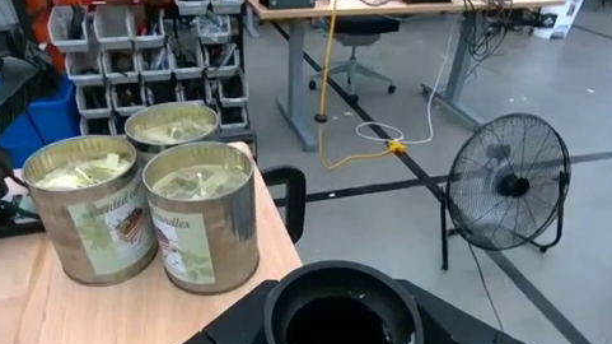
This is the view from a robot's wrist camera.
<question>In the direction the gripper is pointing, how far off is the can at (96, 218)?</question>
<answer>16.6 cm</answer>
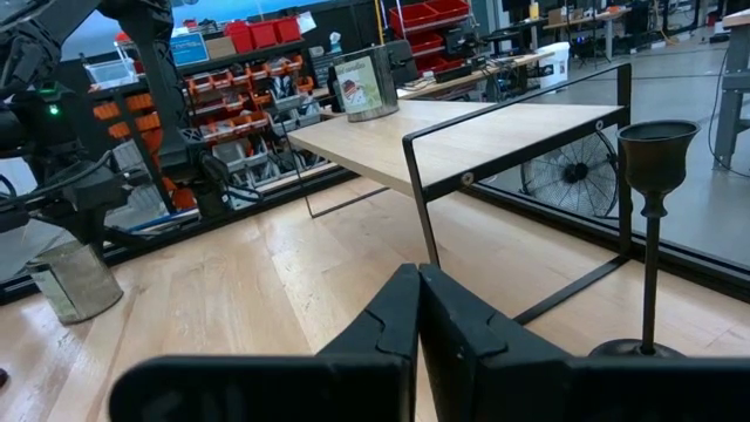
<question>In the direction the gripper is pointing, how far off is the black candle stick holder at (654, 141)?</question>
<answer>7.7 cm</answer>
